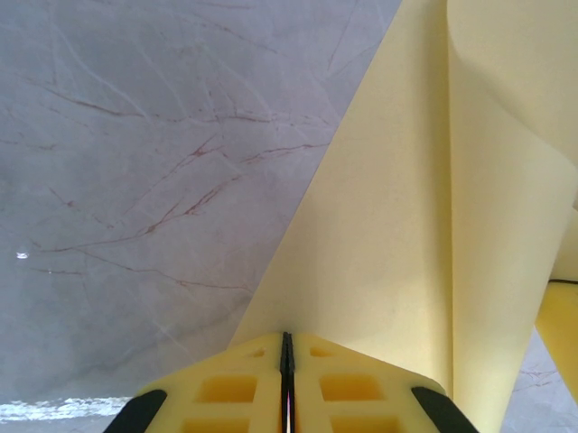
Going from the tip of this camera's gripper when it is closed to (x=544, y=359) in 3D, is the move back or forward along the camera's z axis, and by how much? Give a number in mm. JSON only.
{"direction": "forward", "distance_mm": 40}

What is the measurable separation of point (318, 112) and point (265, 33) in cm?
1.8

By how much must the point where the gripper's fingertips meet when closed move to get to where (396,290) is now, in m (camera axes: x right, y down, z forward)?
(0.030, -0.015, 0.004)

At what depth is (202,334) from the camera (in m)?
0.084

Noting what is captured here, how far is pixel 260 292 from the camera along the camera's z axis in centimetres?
8.5

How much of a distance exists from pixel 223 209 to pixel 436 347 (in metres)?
0.082

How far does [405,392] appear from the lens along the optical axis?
6.1 centimetres

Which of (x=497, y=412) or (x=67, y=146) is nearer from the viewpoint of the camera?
(x=67, y=146)

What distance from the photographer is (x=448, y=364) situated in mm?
114

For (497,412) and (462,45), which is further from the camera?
(497,412)

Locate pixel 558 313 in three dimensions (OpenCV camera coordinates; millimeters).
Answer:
(81, 28, 103)

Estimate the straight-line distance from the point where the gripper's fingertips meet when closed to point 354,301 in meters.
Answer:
0.022

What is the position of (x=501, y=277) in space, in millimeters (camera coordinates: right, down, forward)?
(66, 18, 106)

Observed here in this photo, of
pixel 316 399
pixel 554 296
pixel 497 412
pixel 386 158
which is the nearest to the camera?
pixel 316 399

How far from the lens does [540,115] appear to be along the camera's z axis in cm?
9.2

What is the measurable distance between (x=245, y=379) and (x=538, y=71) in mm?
100

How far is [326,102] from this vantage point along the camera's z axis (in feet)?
0.241

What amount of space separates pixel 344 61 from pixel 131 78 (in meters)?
0.041

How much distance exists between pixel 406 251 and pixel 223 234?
4.8 cm

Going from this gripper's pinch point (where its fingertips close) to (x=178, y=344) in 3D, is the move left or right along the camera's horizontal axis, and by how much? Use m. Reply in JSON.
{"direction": "left", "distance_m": 0.026}

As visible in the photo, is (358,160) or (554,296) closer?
(358,160)

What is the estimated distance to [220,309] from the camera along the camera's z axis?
3.29 inches

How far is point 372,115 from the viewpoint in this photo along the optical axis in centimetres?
7.7

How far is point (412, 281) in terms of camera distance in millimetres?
97

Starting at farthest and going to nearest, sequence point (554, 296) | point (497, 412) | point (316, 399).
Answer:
point (497, 412)
point (554, 296)
point (316, 399)

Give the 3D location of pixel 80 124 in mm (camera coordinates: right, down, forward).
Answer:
(-36, -16, 62)

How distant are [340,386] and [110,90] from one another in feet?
0.232
